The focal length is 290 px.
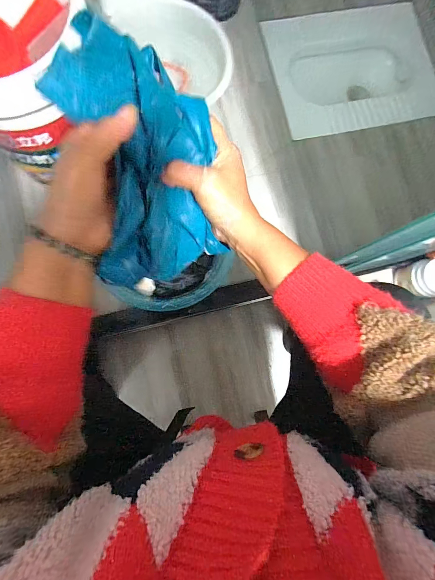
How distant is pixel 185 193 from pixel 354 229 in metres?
0.759

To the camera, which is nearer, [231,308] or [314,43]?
[231,308]

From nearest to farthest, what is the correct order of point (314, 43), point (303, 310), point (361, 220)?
point (303, 310) → point (361, 220) → point (314, 43)

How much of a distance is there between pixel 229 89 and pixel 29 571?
1.074 metres

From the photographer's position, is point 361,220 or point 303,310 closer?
point 303,310

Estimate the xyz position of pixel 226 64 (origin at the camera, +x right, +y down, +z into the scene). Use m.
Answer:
(0.025, -0.622, 0.800)

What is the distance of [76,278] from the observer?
0.244 meters

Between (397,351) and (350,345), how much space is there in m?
0.036

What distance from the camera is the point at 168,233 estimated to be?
0.291 m

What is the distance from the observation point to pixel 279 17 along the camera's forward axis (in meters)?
0.974

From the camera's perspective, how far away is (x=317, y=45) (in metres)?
1.022

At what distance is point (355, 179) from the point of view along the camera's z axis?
0.907 meters

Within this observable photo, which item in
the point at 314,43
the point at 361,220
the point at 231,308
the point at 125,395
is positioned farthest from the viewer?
the point at 314,43

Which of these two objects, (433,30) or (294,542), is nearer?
(294,542)

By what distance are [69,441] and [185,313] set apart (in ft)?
1.742

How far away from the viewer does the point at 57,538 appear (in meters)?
0.173

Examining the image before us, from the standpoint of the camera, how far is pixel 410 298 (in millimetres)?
771

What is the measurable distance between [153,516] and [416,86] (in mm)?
1346

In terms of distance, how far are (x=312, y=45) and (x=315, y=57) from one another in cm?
3.8

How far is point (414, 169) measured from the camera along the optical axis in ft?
3.040

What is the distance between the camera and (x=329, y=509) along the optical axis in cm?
18.1

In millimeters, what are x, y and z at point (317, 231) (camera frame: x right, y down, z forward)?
(299, -172, 856)

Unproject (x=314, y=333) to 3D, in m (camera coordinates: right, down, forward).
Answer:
(0.092, 0.042, 0.269)
